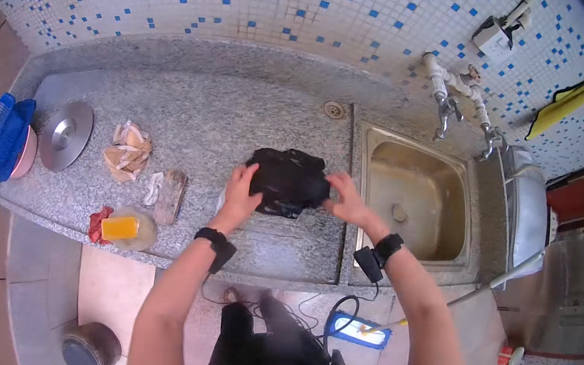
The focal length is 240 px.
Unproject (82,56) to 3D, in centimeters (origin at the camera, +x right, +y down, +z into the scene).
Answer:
(-68.9, -45.0, 48.2)

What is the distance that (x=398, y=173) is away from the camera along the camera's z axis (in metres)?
0.913

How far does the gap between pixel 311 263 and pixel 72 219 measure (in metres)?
0.700

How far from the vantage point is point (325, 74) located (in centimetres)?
64.9

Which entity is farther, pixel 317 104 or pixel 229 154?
pixel 317 104

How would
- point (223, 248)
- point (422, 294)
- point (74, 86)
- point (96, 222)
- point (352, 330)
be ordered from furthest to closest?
point (352, 330), point (74, 86), point (96, 222), point (223, 248), point (422, 294)

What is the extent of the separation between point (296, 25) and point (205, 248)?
1.788 ft

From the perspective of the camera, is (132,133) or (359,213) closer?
(359,213)

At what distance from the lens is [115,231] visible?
390mm

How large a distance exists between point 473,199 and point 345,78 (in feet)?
2.698

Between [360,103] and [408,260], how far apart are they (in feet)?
1.871

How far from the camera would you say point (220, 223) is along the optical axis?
403 mm

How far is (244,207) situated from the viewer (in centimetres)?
45.2

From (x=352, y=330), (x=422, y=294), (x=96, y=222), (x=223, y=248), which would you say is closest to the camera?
(x=422, y=294)

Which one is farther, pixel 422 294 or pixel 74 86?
pixel 74 86

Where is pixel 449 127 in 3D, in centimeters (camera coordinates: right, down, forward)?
(63.3, -22.6, 78.2)

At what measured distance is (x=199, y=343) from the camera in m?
1.148

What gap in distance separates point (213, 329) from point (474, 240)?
1485mm

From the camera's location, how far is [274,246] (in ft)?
1.894

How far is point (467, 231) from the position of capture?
796 mm

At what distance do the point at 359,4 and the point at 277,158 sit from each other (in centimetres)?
42.1

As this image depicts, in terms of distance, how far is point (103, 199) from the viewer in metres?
0.506

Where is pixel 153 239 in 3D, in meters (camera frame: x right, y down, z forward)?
(-0.331, 0.135, 0.489)
